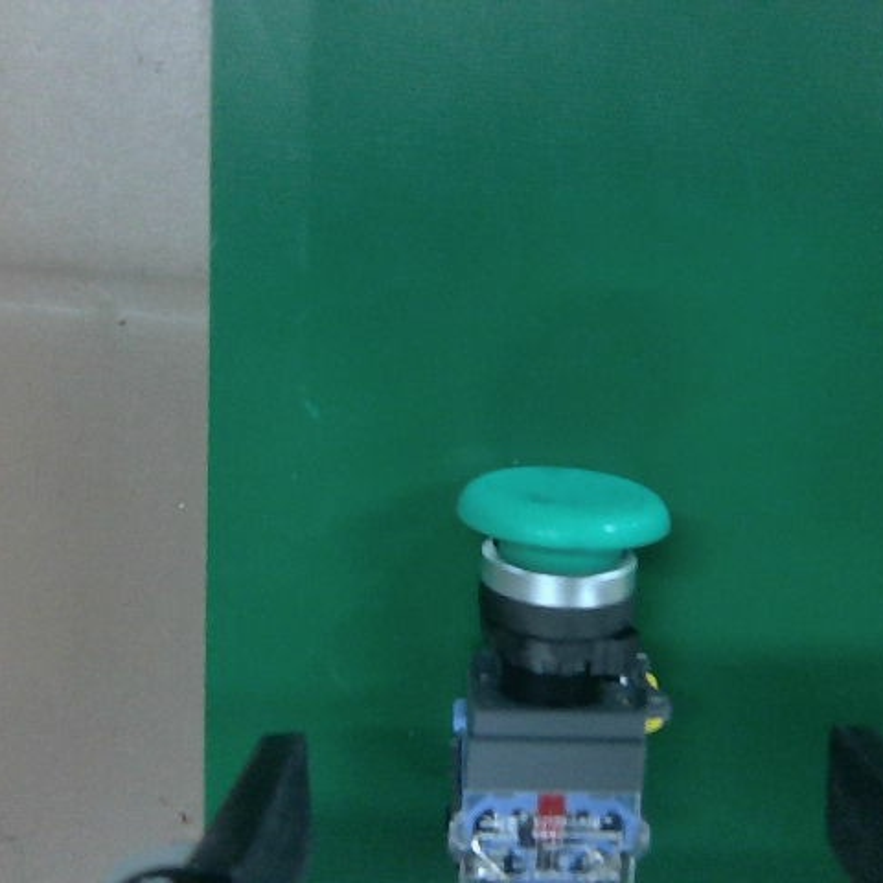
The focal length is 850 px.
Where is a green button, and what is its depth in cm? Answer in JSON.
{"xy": [556, 519], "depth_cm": 14.5}
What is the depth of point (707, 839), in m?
0.18
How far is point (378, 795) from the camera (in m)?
0.18
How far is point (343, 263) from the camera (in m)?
0.16
